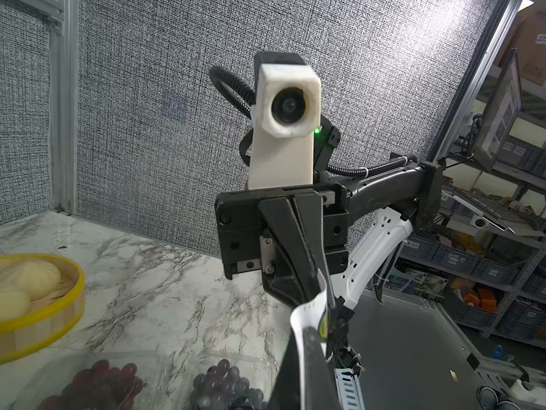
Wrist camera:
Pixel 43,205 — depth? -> approximately 68.6 cm
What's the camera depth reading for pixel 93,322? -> approximately 42.9 cm
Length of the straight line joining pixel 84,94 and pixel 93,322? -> approximately 53.7 cm
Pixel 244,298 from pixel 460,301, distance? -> approximately 230.9 cm
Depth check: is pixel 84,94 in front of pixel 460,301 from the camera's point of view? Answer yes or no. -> yes
